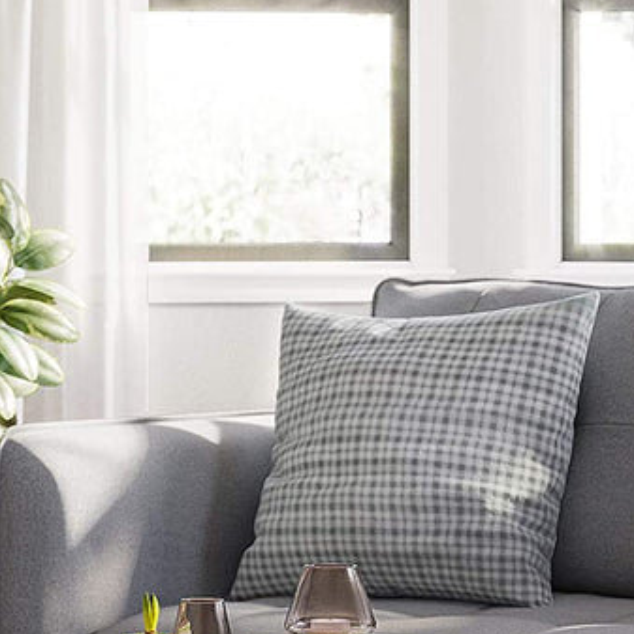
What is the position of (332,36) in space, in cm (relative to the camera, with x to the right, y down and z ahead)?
(3, -56, 900)

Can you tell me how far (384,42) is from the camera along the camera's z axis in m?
9.00

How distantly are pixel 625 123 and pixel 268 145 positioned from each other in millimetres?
720

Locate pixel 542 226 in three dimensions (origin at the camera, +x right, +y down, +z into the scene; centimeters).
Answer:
(45, -18, 890)

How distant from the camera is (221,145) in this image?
8978mm

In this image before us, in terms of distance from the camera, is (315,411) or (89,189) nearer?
(315,411)

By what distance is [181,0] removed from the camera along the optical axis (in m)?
8.95

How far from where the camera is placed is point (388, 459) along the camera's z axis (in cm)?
693

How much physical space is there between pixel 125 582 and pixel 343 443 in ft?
1.43

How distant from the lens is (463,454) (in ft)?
22.6

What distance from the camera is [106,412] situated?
8.41 meters

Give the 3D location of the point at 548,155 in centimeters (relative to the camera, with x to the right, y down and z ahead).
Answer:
(46, -32, 890)

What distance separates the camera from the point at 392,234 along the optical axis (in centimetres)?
900

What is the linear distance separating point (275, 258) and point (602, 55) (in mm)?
772

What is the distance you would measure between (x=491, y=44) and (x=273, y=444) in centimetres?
181

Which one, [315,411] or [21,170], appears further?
[21,170]

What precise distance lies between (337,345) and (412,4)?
182cm

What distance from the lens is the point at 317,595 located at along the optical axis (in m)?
4.72

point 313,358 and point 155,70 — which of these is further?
point 155,70

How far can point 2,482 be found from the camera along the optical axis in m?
6.68

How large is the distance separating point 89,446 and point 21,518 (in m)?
0.24
